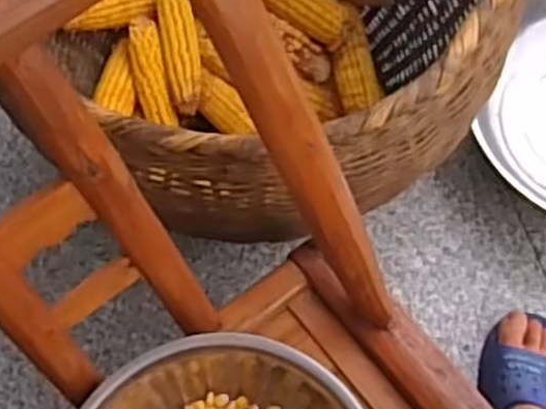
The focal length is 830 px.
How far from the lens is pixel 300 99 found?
0.497m

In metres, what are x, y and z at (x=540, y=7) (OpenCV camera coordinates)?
(0.342, -0.251, 1.062)

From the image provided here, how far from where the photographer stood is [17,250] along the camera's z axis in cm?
47.3

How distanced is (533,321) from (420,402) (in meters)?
0.363

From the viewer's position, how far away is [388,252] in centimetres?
101.4

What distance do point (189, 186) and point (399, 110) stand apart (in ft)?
0.601

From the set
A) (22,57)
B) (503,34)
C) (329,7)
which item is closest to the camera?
(22,57)

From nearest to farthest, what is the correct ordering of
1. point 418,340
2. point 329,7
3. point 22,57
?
point 22,57
point 418,340
point 329,7

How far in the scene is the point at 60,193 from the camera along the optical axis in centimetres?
47.4

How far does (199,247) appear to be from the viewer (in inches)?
40.28

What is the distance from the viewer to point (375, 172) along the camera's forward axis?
0.696 meters

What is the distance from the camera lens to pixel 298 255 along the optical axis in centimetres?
69.5

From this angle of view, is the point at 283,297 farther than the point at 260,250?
No

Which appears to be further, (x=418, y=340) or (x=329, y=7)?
(x=329, y=7)

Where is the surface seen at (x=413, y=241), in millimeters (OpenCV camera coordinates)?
(173, 46, 1016)

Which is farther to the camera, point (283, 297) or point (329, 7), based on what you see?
point (329, 7)

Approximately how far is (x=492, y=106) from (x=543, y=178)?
4.49 inches

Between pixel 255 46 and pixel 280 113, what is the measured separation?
0.147 feet

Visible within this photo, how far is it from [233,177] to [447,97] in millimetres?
191

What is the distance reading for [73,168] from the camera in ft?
1.505

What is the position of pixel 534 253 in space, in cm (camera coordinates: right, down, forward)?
(31.7, 5.9, 100.5)

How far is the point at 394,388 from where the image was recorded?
25.24 inches

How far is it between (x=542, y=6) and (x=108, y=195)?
0.769m
